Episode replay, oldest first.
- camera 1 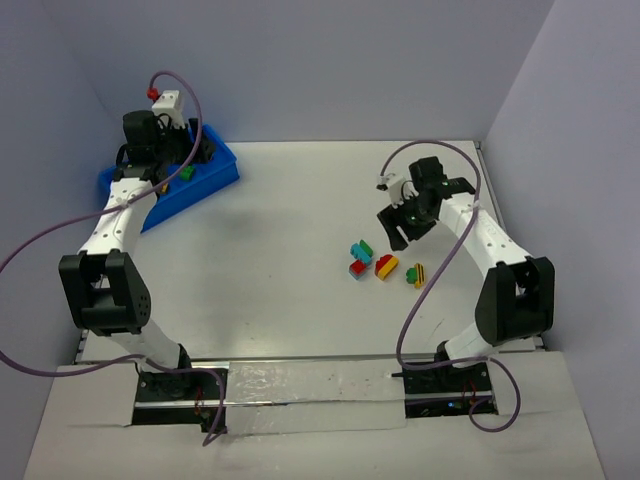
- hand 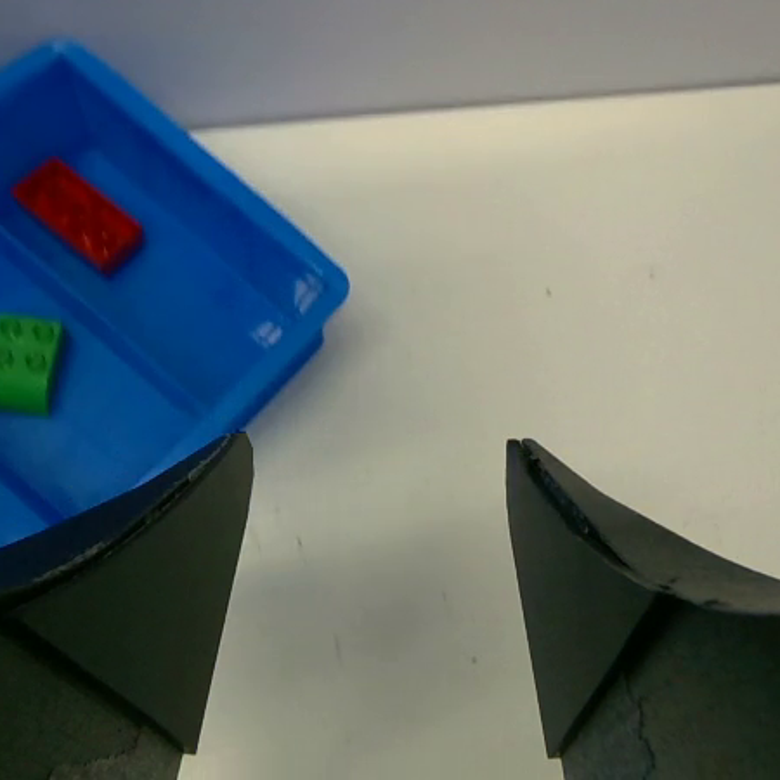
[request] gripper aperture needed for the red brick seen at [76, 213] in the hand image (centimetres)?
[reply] Approximately 3.5 cm.
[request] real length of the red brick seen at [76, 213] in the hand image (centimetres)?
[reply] That's around 6.9 cm.
